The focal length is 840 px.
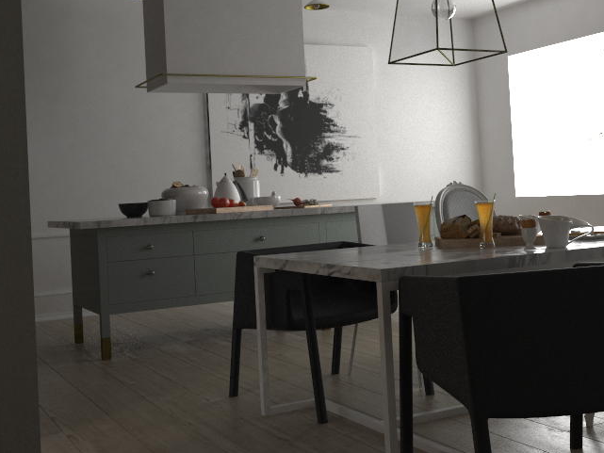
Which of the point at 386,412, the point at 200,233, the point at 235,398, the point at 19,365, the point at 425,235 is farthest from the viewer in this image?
the point at 200,233

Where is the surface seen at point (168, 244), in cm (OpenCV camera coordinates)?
(-72, 9, 450)

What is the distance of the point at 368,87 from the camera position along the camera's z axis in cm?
720

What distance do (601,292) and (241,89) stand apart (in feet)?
12.2

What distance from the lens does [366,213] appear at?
3.72 meters

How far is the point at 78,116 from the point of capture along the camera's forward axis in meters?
6.11

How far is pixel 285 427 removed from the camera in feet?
9.62

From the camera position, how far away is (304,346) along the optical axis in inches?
176

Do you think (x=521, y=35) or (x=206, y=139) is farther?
(x=521, y=35)

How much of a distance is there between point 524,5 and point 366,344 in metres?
4.04

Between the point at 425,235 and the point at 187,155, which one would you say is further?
the point at 187,155

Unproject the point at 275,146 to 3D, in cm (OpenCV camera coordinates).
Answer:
(-22, -65, 680)

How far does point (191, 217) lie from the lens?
4.46m

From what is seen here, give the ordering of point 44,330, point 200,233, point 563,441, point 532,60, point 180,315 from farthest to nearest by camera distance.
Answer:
point 532,60 → point 180,315 → point 44,330 → point 200,233 → point 563,441

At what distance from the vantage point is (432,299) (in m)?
2.09

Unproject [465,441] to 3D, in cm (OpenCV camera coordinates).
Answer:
(51, 67, 266)

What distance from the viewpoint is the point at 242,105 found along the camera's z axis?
6658mm

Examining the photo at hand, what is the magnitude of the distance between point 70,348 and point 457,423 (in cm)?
265

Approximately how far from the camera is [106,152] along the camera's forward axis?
20.4ft

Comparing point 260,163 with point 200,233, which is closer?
point 200,233

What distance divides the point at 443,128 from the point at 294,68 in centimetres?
282

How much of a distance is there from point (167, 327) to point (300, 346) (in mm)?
1249

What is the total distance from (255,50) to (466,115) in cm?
327
